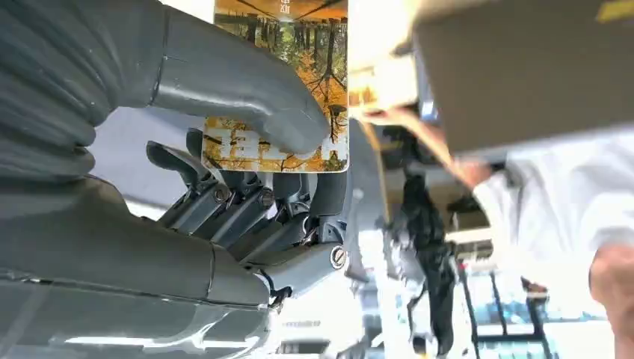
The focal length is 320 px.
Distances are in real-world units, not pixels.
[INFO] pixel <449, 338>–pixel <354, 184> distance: 212.8cm
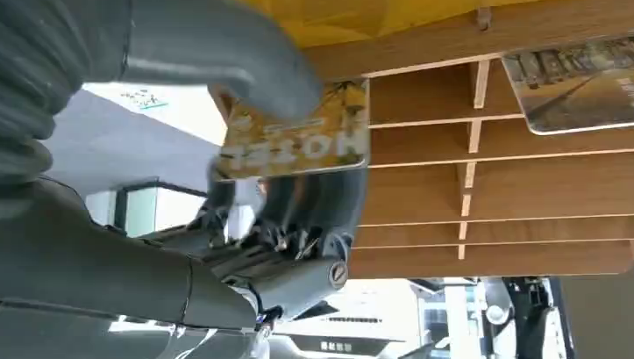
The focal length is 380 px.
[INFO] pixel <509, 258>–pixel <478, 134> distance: 12.2cm
